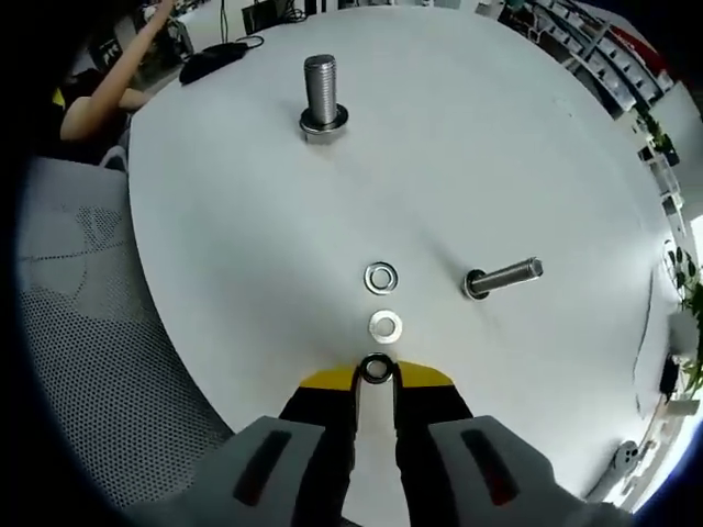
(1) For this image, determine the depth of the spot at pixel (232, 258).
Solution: Approximately 5.3 inches.
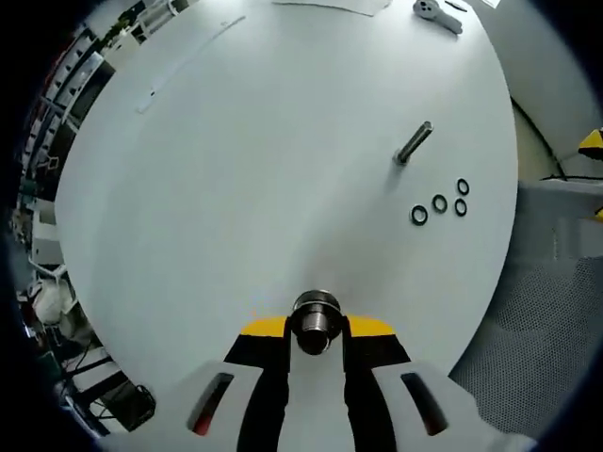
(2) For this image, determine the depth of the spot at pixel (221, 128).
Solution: Approximately 7.3 inches.
